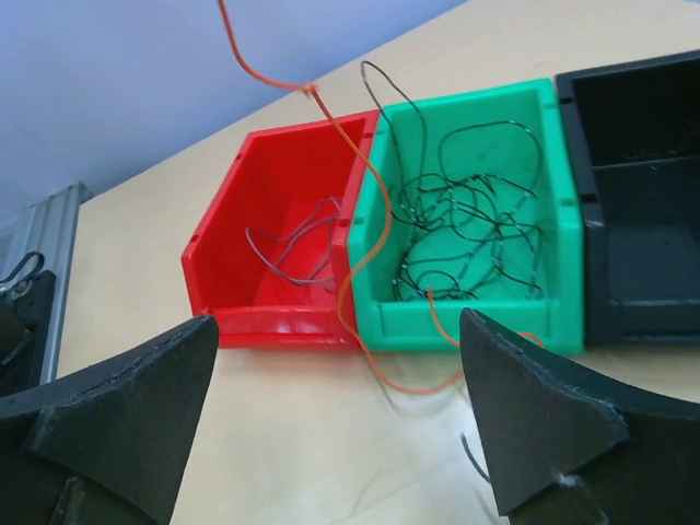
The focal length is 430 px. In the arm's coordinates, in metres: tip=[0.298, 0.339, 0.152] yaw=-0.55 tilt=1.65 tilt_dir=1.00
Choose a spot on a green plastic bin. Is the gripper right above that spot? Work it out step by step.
Green plastic bin: pixel (395, 325)
Going straight down, the gripper lands at: (408, 457)
Error right in the image ≈ 0.006 m, ignoring height (the point only appears left of the landing spot because of the viewpoint)
Error up in the image ≈ 0.060 m
Image right, in the arm's axes = (cos(yaw), sin(yaw)) = (cos(-0.55), sin(-0.55)) = (0.853, -0.523)
Image up, in the arm's axes = (-sin(yaw), cos(yaw)) = (0.523, 0.853)
Move = error right * image right + error up * image up = 0.006 * (0.853, -0.523) + 0.060 * (0.523, 0.853) = (0.036, 0.048) m
Target = tip + move = (0.298, 0.339) + (0.036, 0.048) = (0.334, 0.387) m
Length of the move = sqrt(0.036^2 + 0.048^2) = 0.060 m
Lined up (within 0.02 m)? 0.060 >= 0.02, so no
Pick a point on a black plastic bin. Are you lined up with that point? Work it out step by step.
Black plastic bin: pixel (630, 115)
Going straight down, the gripper lands at: (408, 457)
Error right in the image ≈ 0.182 m
Error up in the image ≈ 0.184 m
Image right, in the arm's axes = (cos(yaw), sin(yaw)) = (cos(-0.55), sin(-0.55)) = (0.853, -0.523)
Image up, in the arm's axes = (-sin(yaw), cos(yaw)) = (0.523, 0.853)
Move = error right * image right + error up * image up = 0.182 * (0.853, -0.523) + 0.184 * (0.523, 0.853) = (0.251, 0.062) m
Target = tip + move = (0.298, 0.339) + (0.251, 0.062) = (0.549, 0.401) m
Length of the move = sqrt(0.251^2 + 0.062^2) = 0.259 m
Lined up (within 0.02 m)? 0.259 >= 0.02, so no
